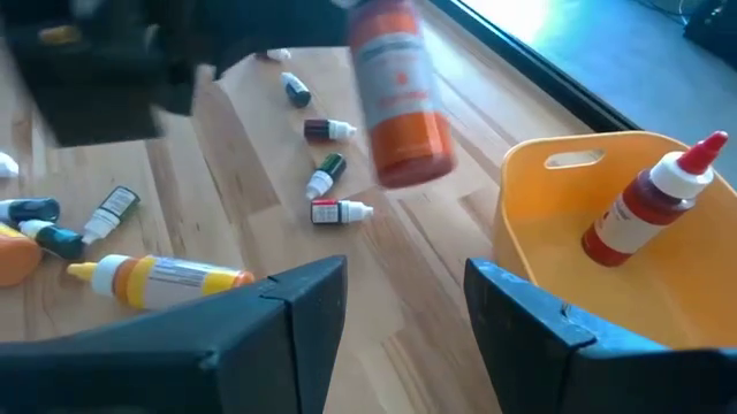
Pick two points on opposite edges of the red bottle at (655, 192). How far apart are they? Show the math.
Actual size: about 3.5 cm
Endpoints: (640, 174), (676, 218)
Apparent size = sqrt((676 - 640)^2 + (218 - 174)^2) = 57 px
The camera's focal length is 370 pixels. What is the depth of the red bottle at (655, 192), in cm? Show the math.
Distance = focal length * actual size / apparent size = 370 * 3.5 / 57 = 22.7 cm
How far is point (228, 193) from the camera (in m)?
0.31
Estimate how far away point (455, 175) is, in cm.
34.0
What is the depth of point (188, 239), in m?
0.28
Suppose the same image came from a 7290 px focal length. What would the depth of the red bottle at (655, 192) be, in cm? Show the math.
Distance = focal length * actual size / apparent size = 7290 * 3.5 / 57 = 447.6 cm
